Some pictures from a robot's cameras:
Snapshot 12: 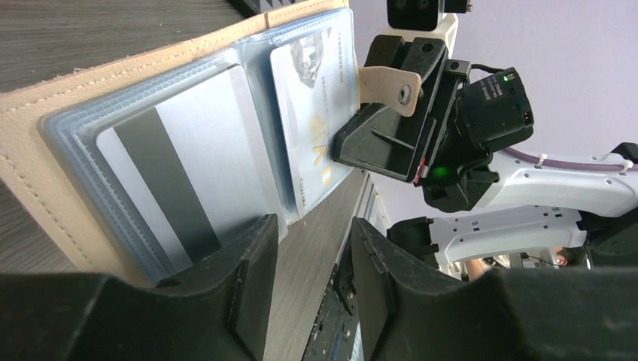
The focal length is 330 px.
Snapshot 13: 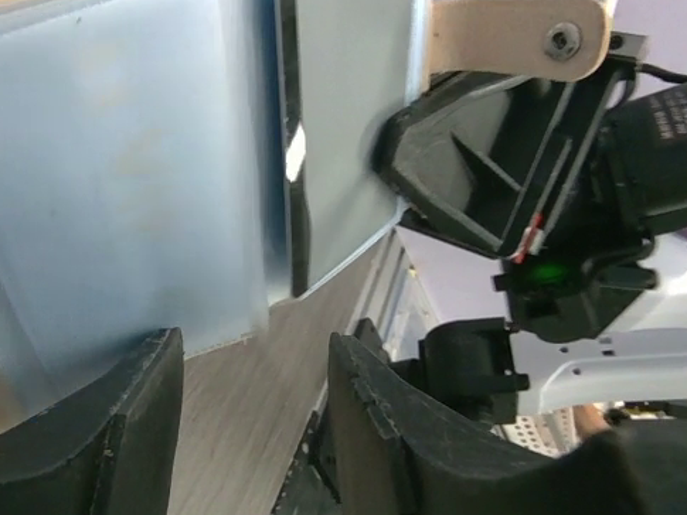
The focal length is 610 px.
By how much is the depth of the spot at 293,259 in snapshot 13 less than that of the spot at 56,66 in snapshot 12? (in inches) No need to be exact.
2
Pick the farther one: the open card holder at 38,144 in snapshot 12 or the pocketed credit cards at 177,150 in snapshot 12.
pocketed credit cards
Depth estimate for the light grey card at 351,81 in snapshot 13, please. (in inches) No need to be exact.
6
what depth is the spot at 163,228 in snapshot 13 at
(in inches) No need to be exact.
5
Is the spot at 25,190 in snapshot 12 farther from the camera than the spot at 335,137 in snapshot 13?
No.
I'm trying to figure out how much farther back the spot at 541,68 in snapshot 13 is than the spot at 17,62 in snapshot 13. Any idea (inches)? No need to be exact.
4
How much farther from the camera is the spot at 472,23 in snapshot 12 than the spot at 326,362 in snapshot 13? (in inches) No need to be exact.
3
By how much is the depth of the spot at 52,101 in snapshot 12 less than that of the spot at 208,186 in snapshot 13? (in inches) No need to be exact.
2
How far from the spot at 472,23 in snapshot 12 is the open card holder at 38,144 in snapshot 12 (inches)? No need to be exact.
29
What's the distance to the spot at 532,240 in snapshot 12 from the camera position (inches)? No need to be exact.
17
